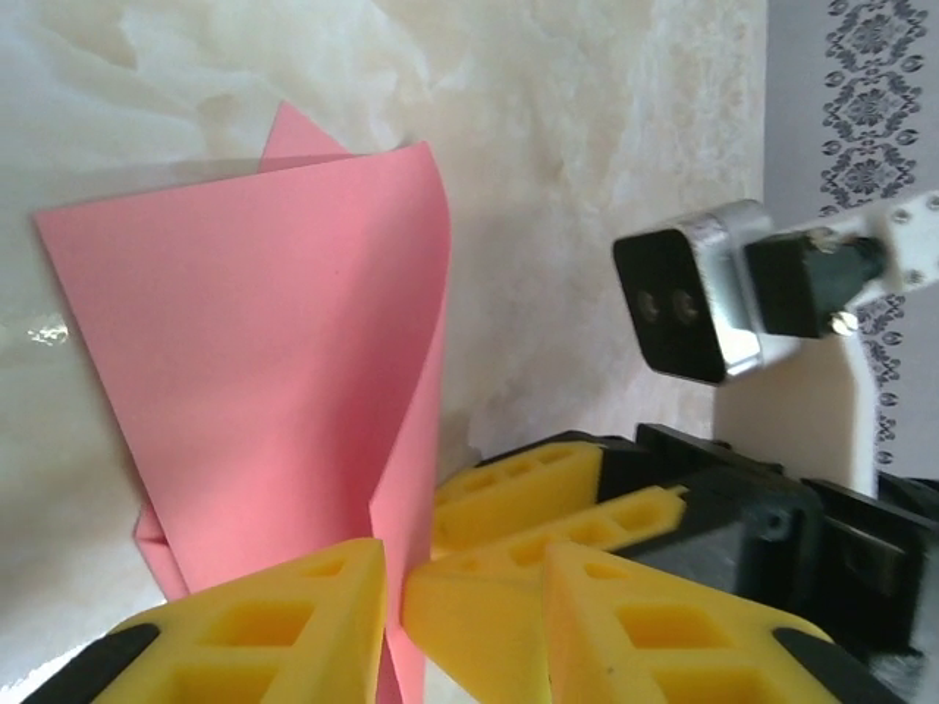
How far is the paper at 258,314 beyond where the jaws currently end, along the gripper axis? approx. 0.041 m
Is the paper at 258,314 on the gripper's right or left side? left
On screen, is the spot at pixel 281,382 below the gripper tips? no
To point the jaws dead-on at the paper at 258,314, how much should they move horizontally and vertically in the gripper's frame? left by 0.043 m, up by 0.028 m
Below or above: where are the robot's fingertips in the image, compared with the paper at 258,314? below
